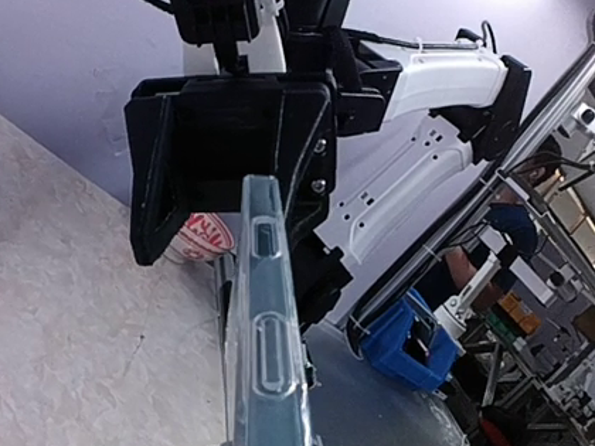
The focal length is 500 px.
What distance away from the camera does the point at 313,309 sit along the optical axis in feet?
1.750

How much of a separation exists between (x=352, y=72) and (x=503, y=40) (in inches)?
21.23

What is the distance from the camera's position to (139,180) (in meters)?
0.190

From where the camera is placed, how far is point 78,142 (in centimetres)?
65.9

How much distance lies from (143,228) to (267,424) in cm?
12.8

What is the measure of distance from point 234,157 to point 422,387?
0.762 meters

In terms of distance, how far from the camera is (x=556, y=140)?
2.657 ft

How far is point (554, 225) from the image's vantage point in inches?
25.87

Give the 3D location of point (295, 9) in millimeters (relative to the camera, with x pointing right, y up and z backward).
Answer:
(0, 128, -282)

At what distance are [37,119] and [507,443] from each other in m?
2.979

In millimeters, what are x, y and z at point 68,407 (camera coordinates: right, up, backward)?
(-153, -126, -300)

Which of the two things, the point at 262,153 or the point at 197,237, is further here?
the point at 197,237

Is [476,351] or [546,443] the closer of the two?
[546,443]

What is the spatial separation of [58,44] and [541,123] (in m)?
0.764

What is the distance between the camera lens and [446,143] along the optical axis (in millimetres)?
534

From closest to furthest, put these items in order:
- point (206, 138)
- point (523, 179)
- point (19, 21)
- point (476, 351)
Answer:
point (206, 138) < point (19, 21) < point (523, 179) < point (476, 351)

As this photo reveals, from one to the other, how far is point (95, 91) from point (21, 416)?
19.52 inches

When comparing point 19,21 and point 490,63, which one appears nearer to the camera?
point 490,63

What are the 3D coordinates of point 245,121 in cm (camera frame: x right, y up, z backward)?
(-2.3, 4.5, -21.8)

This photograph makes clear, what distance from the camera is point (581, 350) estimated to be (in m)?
3.291

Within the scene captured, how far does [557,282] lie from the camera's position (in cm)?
79.7

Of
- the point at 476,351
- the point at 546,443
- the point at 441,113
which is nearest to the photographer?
the point at 441,113

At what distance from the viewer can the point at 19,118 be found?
24.63 inches
